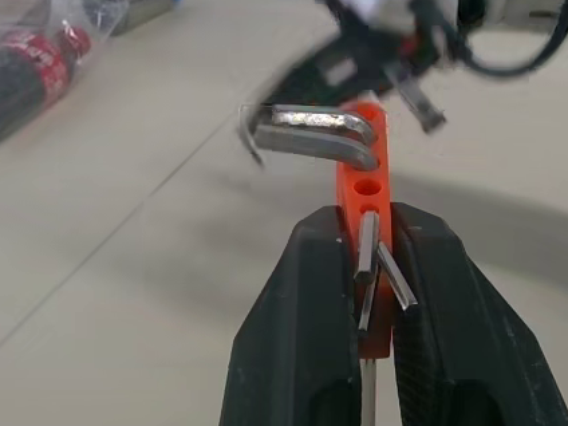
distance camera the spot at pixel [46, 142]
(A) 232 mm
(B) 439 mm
(B) 439 mm
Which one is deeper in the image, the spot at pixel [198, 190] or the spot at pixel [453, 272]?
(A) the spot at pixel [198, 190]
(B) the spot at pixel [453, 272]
(A) the spot at pixel [198, 190]
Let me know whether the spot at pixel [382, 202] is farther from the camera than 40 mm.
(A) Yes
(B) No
(A) Yes
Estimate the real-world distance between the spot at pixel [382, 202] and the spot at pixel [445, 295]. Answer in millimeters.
22 mm.
